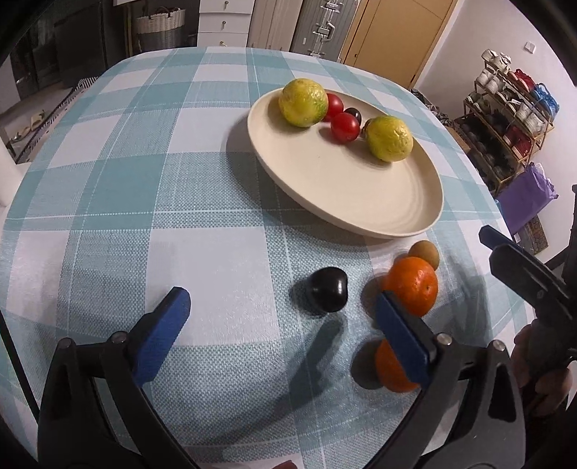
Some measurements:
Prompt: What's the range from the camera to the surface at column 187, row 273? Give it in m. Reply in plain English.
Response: Its depth is about 0.138 meters.

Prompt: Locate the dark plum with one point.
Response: column 327, row 284

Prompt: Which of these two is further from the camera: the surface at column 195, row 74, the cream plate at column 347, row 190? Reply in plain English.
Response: The surface at column 195, row 74, I'd say.

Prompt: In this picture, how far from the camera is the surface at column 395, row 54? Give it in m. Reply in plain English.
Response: That's 1.690 meters.

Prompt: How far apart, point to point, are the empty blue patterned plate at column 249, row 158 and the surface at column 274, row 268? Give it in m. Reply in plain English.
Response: I don't see any empty blue patterned plate in this image.

